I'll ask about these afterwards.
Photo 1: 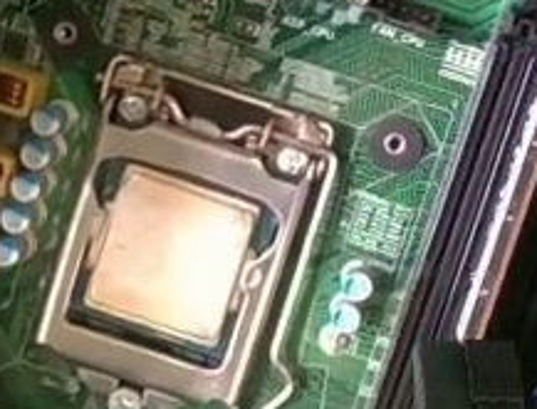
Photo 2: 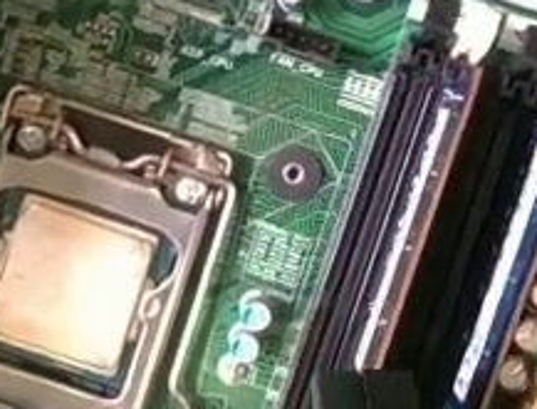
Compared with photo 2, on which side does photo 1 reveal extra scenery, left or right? left
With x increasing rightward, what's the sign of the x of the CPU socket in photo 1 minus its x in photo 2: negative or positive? positive
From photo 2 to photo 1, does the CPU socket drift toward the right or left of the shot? right
